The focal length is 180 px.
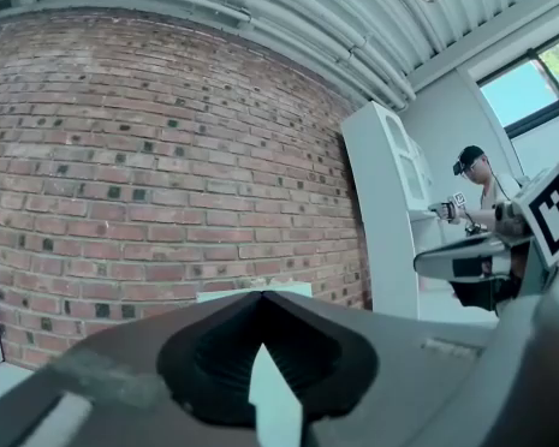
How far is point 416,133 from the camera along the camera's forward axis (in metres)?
1.566

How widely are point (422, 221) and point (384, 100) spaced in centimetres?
133.1

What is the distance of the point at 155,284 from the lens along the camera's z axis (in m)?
0.448

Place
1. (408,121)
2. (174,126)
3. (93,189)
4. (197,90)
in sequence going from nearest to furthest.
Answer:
(93,189) < (174,126) < (197,90) < (408,121)

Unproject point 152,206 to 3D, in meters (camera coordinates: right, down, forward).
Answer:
(-0.388, -0.045, 0.471)

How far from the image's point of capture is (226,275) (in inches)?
22.61

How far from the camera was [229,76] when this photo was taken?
0.710 m

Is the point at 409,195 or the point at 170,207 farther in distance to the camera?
the point at 409,195

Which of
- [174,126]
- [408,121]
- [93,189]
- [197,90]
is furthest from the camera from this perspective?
[408,121]

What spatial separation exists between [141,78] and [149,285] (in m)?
0.797

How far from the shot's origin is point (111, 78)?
39.0cm

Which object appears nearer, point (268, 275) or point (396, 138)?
point (268, 275)

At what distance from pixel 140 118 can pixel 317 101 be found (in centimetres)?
110.7

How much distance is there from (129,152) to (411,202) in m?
1.190

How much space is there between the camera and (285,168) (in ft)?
2.606

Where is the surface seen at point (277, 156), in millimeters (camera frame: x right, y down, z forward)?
(-7, -301, 780)

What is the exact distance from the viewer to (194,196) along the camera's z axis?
0.550 metres

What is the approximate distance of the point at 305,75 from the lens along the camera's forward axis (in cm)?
110.9

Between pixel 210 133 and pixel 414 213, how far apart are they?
42.39 inches

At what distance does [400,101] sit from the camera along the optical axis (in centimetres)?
149.7

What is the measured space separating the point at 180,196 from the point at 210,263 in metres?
0.240

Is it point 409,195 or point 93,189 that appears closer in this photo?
point 93,189

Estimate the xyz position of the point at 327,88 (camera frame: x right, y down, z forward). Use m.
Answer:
(0.428, -1.096, 1.235)
